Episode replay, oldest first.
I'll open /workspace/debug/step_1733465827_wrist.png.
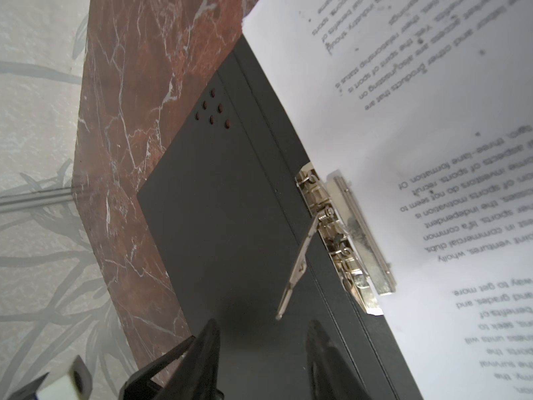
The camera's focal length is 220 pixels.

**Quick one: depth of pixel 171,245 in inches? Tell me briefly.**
Looking through the camera, pixel 171,245 is about 11.8 in away.

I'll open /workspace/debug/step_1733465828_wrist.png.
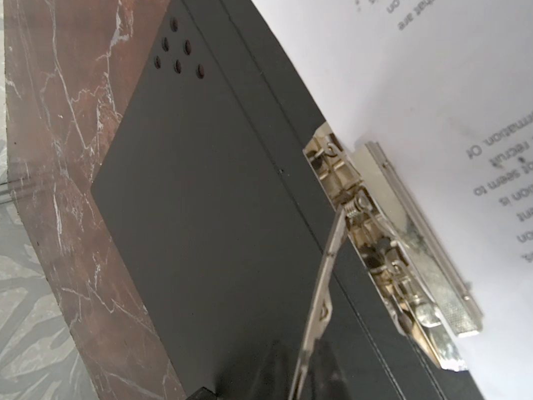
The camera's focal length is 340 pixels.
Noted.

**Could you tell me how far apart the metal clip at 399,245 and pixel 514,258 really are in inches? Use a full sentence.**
In the real scene, the metal clip at 399,245 and pixel 514,258 are separated by 1.4 in, point to point.

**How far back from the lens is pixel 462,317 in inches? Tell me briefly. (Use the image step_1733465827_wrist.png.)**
The z-distance from the camera to pixel 462,317 is 4.6 in.

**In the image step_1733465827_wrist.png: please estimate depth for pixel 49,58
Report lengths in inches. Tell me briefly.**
Pixel 49,58 appears at a camera distance of 14.7 in.

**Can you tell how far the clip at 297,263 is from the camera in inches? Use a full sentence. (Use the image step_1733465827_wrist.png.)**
Looking through the camera, the clip at 297,263 is about 6.6 in away.

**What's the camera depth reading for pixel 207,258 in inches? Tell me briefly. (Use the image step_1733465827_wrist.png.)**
The depth of pixel 207,258 is 9.9 in.

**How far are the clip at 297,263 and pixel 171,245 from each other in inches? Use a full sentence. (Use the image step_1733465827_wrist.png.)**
Between the clip at 297,263 and pixel 171,245, the distance is 7.9 in.

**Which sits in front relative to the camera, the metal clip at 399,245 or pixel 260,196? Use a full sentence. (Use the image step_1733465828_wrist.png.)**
Of the metal clip at 399,245 and pixel 260,196, nearest the camera position is the metal clip at 399,245.

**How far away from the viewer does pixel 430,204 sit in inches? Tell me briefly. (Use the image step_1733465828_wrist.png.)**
Pixel 430,204 lies at roughly 4.4 in from the camera.

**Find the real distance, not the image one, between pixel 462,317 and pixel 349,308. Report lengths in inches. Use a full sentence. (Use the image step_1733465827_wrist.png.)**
The real-world distance between pixel 462,317 and pixel 349,308 is approximately 2.3 in.

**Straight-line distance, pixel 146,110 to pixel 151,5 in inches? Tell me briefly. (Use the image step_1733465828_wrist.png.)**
The distance separating pixel 146,110 and pixel 151,5 is roughly 2.5 in.

